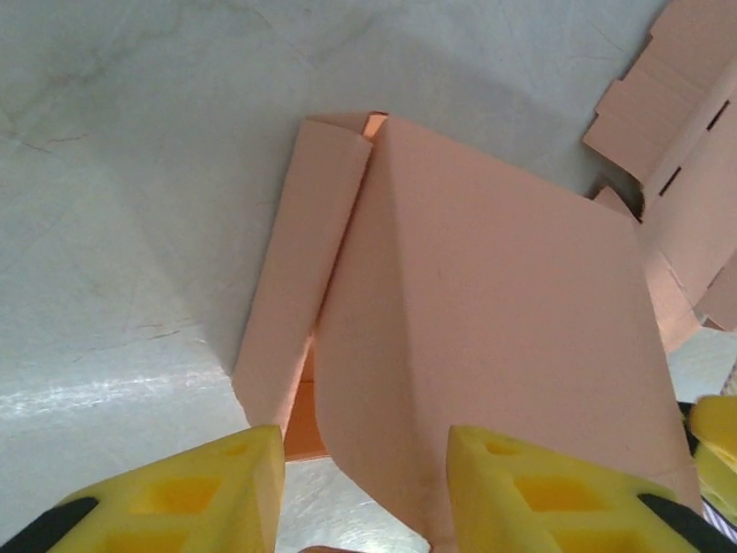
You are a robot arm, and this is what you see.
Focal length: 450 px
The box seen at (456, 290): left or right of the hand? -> Looks like right.
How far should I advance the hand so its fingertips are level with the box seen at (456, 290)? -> About 3.4 centimetres, forward only.
